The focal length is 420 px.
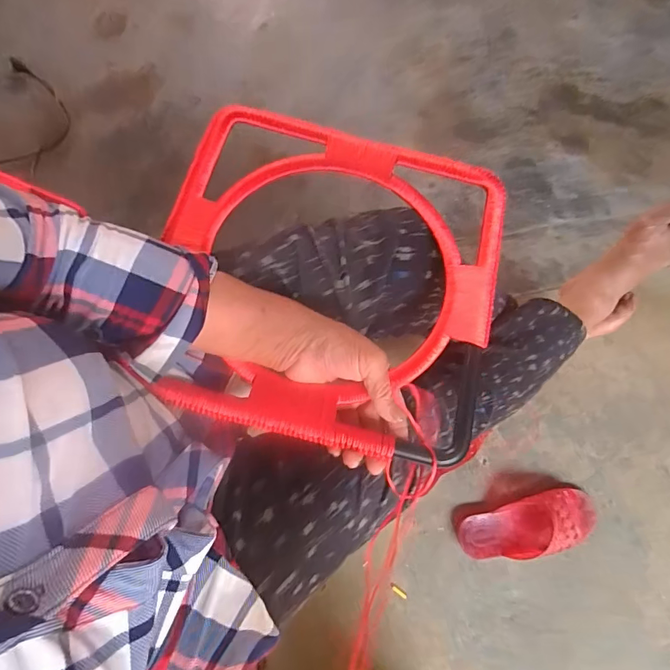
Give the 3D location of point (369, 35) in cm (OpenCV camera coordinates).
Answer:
(9.1, -78.0, 109.7)

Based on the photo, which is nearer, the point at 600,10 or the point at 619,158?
the point at 619,158

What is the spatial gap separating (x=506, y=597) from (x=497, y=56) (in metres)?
1.215

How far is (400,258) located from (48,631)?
0.381 metres

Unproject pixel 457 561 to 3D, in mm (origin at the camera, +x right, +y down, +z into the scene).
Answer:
(197, 366, 682)

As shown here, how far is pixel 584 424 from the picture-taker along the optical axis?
764 millimetres

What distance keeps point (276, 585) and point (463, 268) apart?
0.337 meters

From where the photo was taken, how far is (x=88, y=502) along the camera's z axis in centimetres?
23.2

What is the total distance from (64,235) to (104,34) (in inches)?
47.34

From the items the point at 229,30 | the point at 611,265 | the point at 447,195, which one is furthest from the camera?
the point at 229,30

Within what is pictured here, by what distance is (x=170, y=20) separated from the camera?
1.127m

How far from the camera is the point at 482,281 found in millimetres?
424

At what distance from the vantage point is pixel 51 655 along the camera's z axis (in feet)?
0.643

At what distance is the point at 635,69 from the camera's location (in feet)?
3.462

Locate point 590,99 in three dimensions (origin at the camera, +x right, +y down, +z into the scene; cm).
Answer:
(62.9, -57.9, 103.8)

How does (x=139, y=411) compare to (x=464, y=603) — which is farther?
(x=464, y=603)

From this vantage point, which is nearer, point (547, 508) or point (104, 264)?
point (104, 264)

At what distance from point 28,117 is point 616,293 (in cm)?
124.7

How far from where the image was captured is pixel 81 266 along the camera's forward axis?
309mm

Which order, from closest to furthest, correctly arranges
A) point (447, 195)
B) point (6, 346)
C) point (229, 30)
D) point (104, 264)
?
point (6, 346) < point (104, 264) < point (447, 195) < point (229, 30)

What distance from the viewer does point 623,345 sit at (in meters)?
0.804

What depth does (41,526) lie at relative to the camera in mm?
212

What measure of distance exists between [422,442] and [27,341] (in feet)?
0.981
